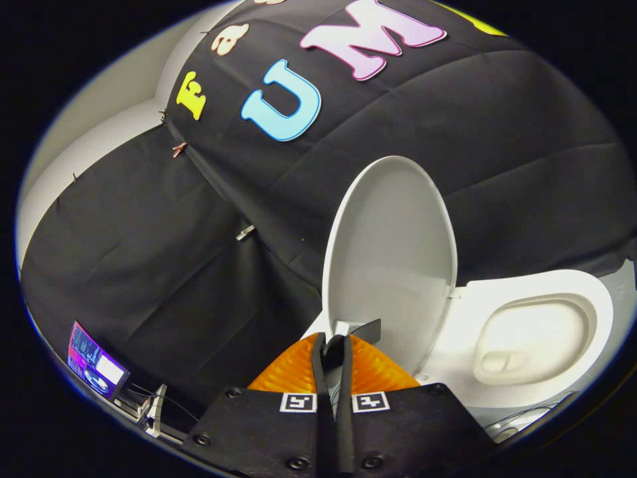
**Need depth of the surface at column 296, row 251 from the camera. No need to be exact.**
43 inches

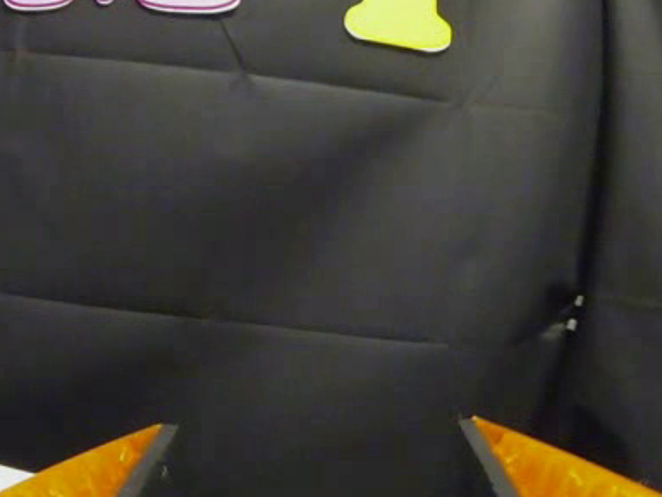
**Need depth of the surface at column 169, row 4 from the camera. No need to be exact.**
26 inches

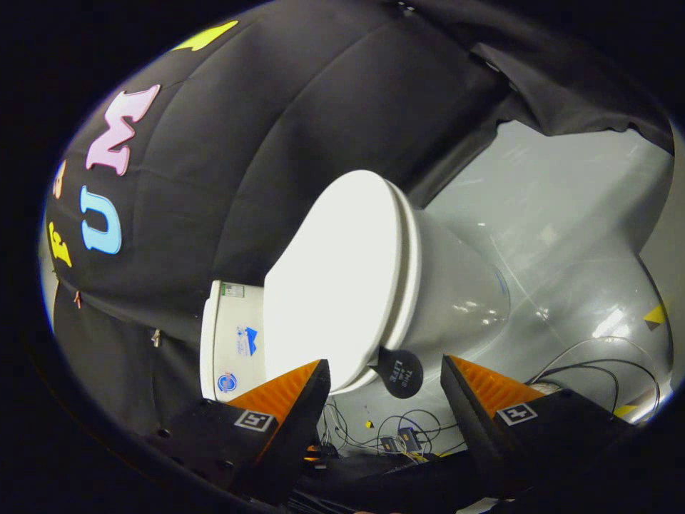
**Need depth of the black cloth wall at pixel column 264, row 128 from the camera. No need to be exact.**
18 inches

